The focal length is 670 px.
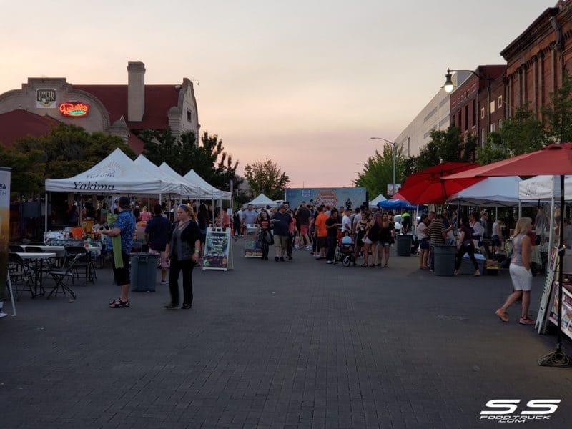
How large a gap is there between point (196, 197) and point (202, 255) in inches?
342

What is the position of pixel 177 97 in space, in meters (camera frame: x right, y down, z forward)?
(-11.97, -12.92, 74.38)

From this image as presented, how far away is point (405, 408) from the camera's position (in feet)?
19.0

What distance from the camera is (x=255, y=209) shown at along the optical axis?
50719 mm

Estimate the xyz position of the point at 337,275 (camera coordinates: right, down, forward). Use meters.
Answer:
(1.39, 1.64, 18.08)

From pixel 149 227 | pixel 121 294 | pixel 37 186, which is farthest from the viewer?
pixel 37 186

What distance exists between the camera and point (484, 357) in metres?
7.94

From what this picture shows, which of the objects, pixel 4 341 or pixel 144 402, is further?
pixel 4 341

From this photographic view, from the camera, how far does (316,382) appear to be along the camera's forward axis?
6.69 m

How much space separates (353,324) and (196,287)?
5.55m

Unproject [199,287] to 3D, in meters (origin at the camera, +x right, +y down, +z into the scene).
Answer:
(-1.90, 1.60, 14.73)

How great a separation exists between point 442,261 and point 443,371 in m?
11.5

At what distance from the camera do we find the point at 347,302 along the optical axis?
1258cm

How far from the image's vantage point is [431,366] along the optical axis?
7.43 metres

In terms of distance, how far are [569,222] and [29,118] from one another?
44089 mm

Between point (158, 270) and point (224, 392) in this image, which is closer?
point (224, 392)

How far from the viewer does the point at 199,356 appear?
25.5 ft

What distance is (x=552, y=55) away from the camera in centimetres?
3638

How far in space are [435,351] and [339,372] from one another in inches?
67.7

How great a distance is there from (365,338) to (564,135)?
1908 cm

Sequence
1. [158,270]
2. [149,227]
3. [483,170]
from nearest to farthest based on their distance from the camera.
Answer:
[483,170]
[149,227]
[158,270]

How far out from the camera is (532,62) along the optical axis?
4009 centimetres

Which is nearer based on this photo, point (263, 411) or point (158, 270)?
point (263, 411)
